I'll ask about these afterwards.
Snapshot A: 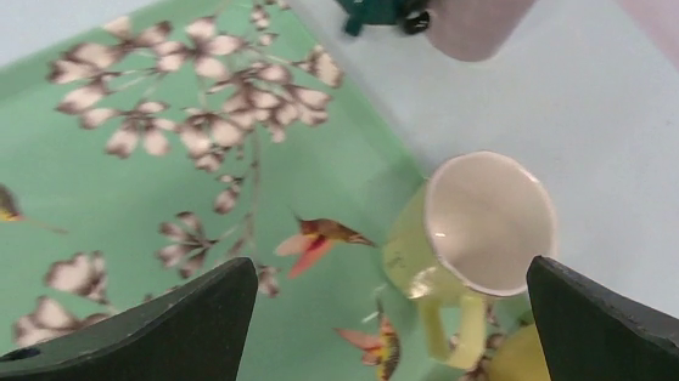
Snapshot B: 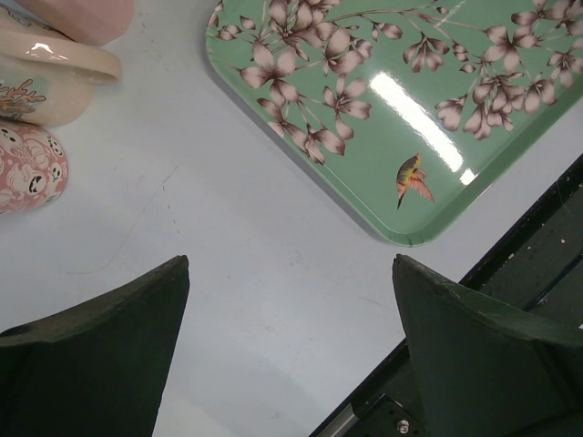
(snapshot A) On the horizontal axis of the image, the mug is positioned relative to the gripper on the right.
